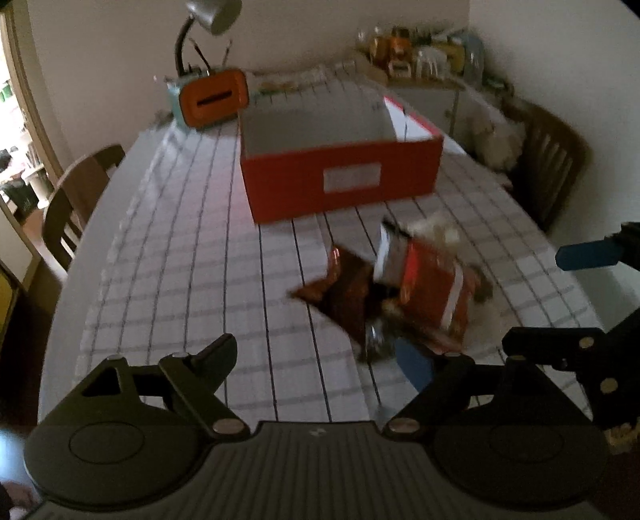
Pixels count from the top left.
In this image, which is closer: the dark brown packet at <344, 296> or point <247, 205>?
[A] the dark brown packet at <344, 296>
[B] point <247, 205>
[A]

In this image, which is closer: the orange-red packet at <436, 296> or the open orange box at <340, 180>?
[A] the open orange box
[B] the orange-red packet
[B]

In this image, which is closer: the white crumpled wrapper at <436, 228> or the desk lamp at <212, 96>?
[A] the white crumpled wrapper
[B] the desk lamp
[A]

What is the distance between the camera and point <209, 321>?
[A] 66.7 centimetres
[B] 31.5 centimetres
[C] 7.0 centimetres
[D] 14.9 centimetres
[B]

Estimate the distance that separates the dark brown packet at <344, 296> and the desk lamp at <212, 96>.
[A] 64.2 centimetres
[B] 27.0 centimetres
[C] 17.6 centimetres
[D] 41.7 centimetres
[A]

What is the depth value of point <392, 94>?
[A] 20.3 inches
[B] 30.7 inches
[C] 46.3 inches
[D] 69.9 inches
[B]

